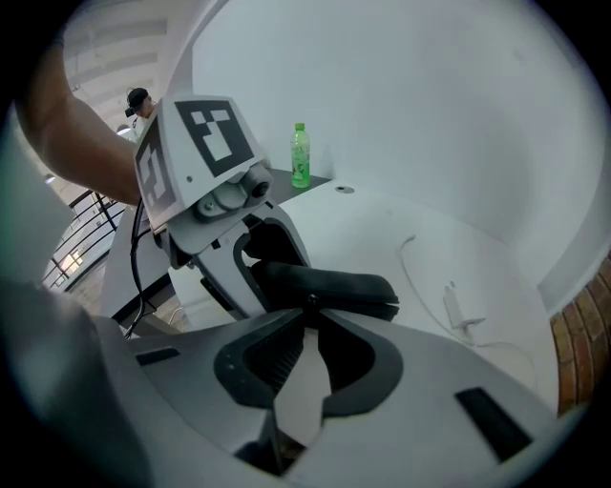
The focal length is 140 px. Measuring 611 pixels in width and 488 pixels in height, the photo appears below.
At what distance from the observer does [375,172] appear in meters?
0.465

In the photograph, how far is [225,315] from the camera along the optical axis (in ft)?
0.580

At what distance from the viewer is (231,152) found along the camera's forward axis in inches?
3.84

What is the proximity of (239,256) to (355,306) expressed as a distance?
0.102 metres

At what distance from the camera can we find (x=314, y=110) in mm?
458

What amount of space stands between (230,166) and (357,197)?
407mm

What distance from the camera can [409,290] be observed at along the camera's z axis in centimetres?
18.2

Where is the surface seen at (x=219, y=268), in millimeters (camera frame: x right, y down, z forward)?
(-70, 23, 103)

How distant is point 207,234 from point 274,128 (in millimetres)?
762

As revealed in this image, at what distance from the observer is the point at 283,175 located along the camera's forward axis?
2.102 feet

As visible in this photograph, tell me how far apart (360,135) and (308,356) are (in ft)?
1.977

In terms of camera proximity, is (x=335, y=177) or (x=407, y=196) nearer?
(x=407, y=196)

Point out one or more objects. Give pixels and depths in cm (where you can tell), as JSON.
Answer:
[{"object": "charger", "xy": [459, 310]}, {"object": "green bottle", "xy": [300, 155], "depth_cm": 45.6}]

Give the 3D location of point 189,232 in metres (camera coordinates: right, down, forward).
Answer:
(-0.091, -0.006, 0.093)

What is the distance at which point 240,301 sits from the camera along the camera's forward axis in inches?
4.19

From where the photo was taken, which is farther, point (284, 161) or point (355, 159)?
point (284, 161)

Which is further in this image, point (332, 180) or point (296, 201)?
point (332, 180)

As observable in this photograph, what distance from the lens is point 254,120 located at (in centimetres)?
65.1
